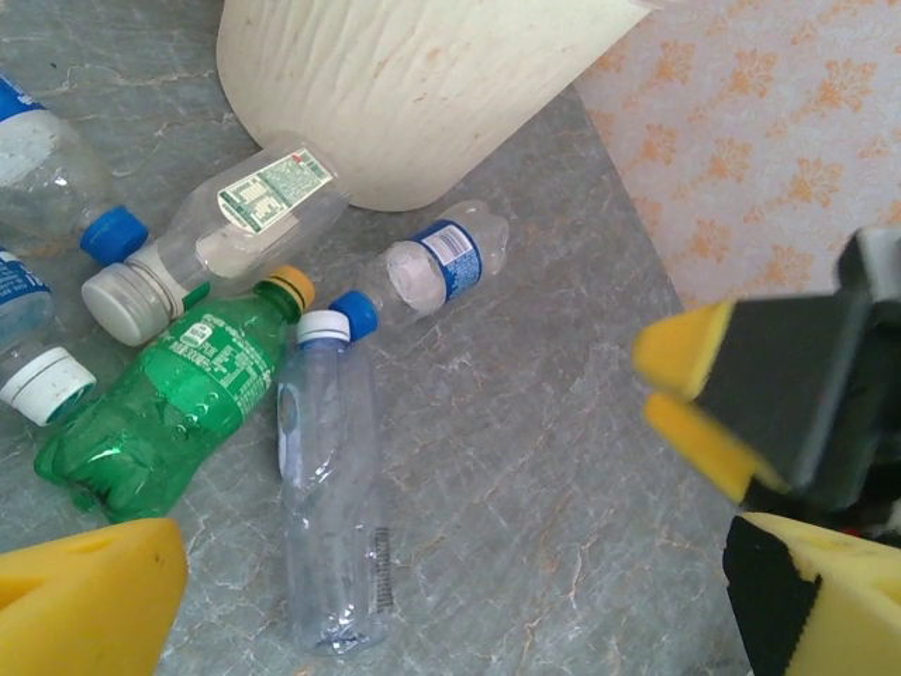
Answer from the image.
Relative to the gripper, is the green bottle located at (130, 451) on the left?
[a] No [b] Yes
Answer: [b] Yes
If the hand keeps moving straight where it points, how far until the fingertips are level with the blue Pepsi label located at (26, 282)?
[a] 2.0 cm [b] 15.3 cm [c] 7.8 cm [d] 4.0 cm
Answer: [b] 15.3 cm
How far is the blue Pepsi label located at (26, 282) displaced sideways from the gripper fingers?
[a] 18.5 cm right [b] 18.5 cm left
Answer: [b] 18.5 cm left
What's the forward offset of the green bottle from the fingertips along the tool axis?
[a] 7.8 cm [b] 29.1 cm [c] 18.7 cm [d] 12.1 cm
Answer: [d] 12.1 cm
